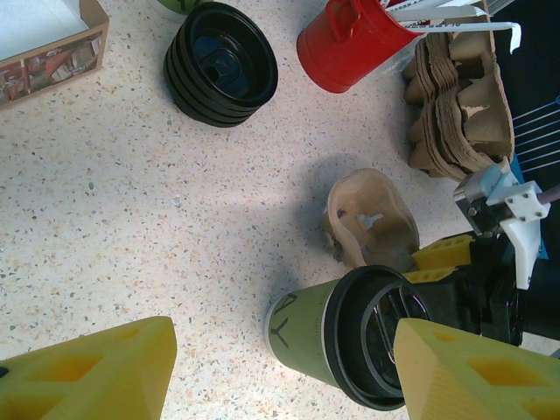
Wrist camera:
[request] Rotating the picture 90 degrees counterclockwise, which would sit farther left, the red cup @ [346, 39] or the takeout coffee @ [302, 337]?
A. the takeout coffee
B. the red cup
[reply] B
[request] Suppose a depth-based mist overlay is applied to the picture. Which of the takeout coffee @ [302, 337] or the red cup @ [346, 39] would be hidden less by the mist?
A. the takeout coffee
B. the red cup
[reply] A
